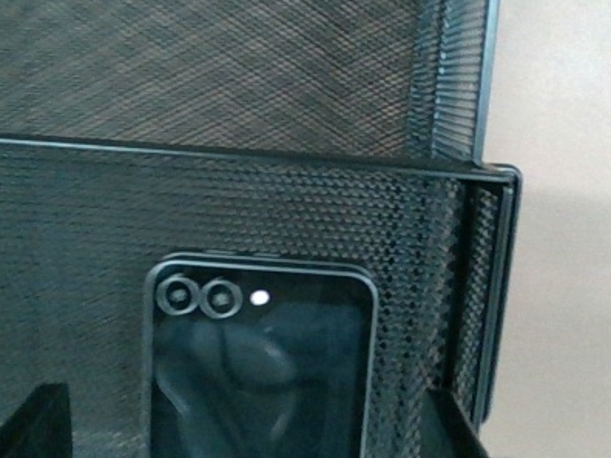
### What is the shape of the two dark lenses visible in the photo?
Round

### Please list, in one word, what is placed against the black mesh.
Phone

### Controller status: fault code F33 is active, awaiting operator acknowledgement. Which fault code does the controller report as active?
Fault code F33

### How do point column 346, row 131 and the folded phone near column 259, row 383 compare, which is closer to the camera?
folded phone near column 259, row 383

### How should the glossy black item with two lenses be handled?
Grip it gently by its edges to avoid scratching the glossy surface or the lenses.

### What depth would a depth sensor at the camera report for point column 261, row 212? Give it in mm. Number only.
314

